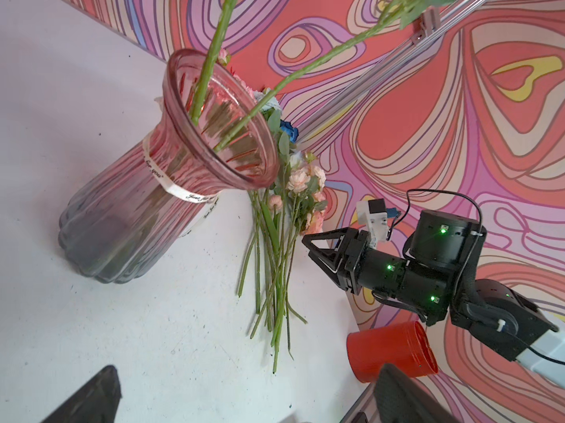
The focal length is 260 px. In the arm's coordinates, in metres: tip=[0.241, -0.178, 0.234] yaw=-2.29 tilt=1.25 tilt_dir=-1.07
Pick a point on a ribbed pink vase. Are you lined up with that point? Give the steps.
Ribbed pink vase: at (123, 219)
Spot straight below the gripper: (50, 417)
Offset right in the image ≈ -0.023 m (as if seen from straight overhead; perspective puts the point's pixel right of the landing spot)
Offset up in the image ≈ 0.122 m
Image right, in the arm's axes = (cos(yaw), sin(yaw)) = (cos(-2.29), sin(-2.29)) = (-0.659, -0.752)
Image up, in the arm's axes = (-sin(yaw), cos(yaw)) = (0.752, -0.659)
Move = offset right · image right + offset up · image up = -0.023 · (-0.659, -0.752) + 0.122 · (0.752, -0.659) = (0.107, -0.063) m
Target = tip + move = (0.241, -0.178) + (0.107, -0.063) = (0.348, -0.241) m
Distance to move = √(0.107² + (-0.063)²) = 0.124 m
Lined up (within 0.02 m)? 0.124 ≥ 0.02, so no
